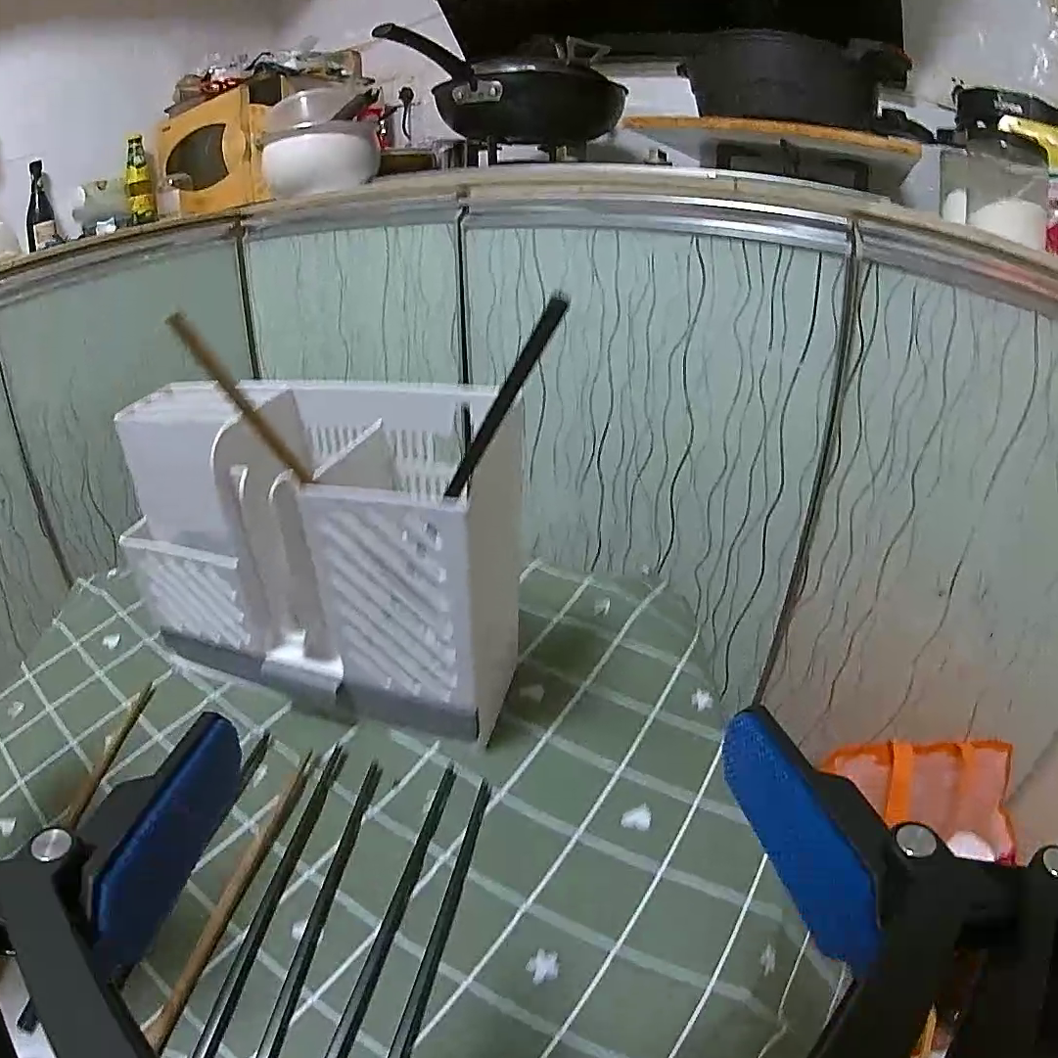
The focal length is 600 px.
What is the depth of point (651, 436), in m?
0.64
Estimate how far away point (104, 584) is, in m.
0.47
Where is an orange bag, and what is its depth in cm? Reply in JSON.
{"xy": [949, 787], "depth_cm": 45.8}
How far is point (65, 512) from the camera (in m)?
0.74
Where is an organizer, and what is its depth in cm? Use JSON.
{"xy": [362, 593], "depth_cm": 28.5}
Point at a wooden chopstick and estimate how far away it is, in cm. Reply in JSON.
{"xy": [253, 416], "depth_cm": 23.5}
